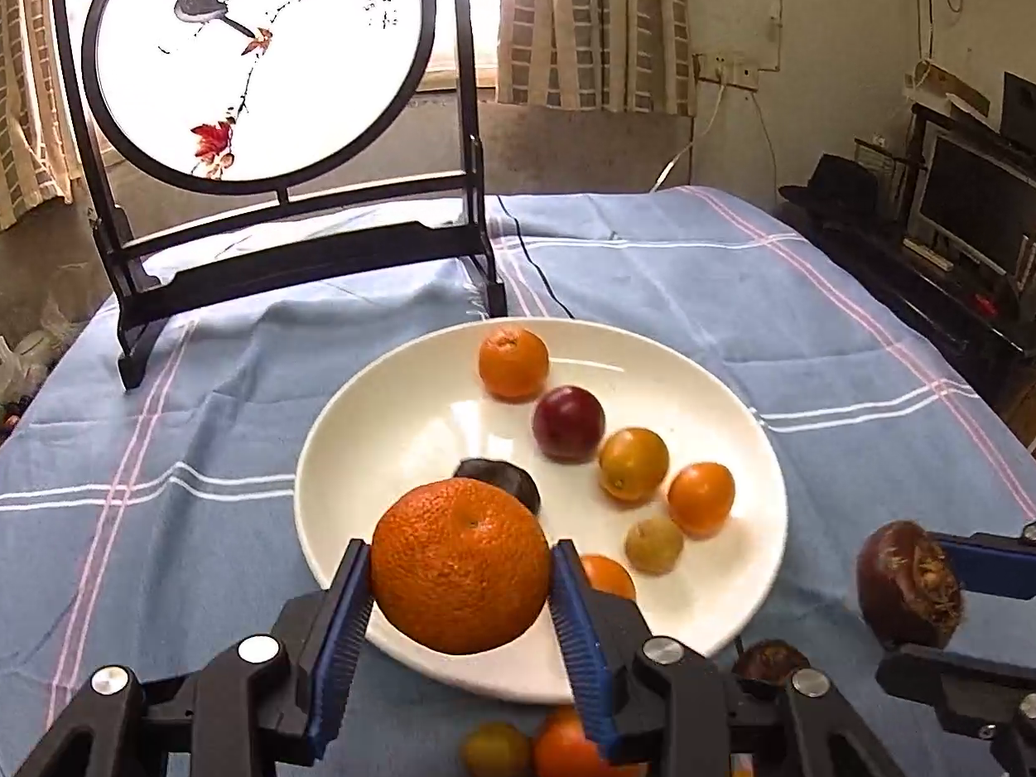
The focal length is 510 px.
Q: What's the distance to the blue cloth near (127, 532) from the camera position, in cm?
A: 26.4cm
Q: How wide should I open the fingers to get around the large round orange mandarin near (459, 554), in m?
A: 0.040m
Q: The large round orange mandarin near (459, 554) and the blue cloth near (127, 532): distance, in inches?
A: 10.4in
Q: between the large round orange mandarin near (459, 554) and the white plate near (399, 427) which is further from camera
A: The white plate
